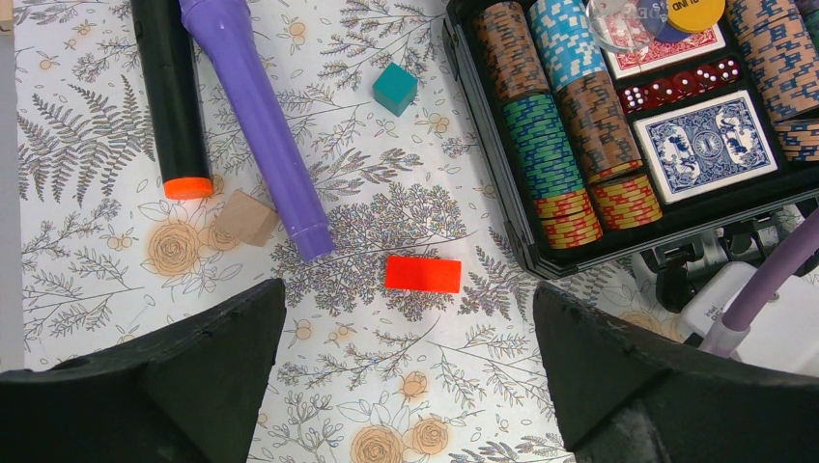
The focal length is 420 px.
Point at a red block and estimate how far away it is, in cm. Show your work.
Location: (416, 274)
Edges: (386, 271), (459, 277)
Span in pixels = √((459 − 386)² + (277 − 271)²) = 73 px
Real span ≈ 5.4 cm
Distance = focal length × real span ÷ span in pixels = 420 × 5.4 ÷ 73 = 31.1 cm
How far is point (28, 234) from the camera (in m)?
0.322
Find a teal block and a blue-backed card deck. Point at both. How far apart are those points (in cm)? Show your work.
Teal block: at (396, 84), depth ≈ 31.1 cm
Blue-backed card deck: at (703, 142), depth ≈ 30.8 cm
Offset across the image ≈ 23.4 cm
Depth offset = 31.1 − 30.8 = 0.3 cm
Straight-line distance = √(offset across the image² + depth offset²) = √(23.4² + 0.3²) = 23.4 cm
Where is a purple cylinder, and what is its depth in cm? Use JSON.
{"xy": [214, 18], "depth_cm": 29.6}
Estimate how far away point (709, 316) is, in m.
0.184
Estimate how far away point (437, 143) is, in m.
0.334
